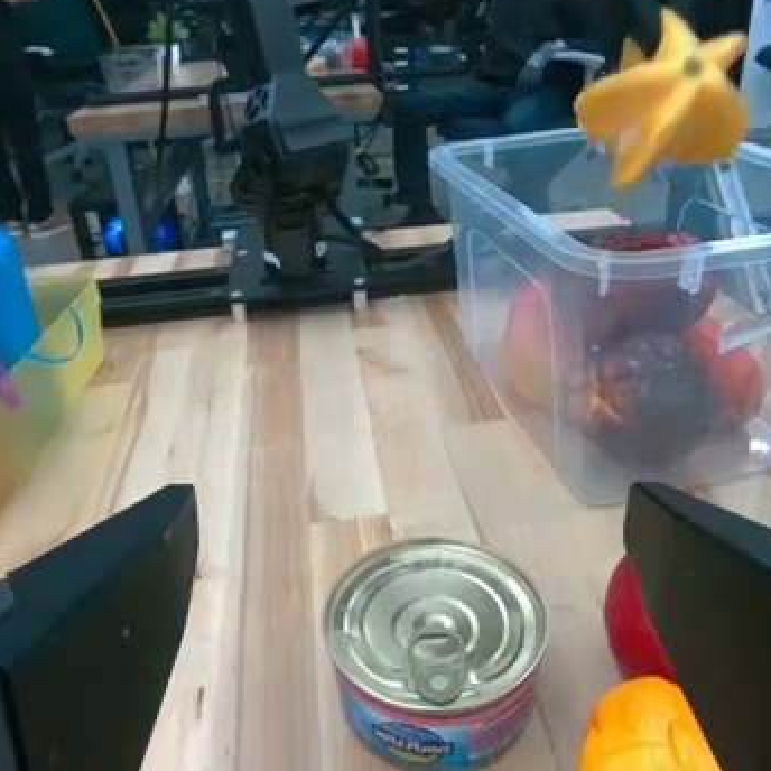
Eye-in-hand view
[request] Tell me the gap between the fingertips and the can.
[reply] 18.2 cm from the fingertips.
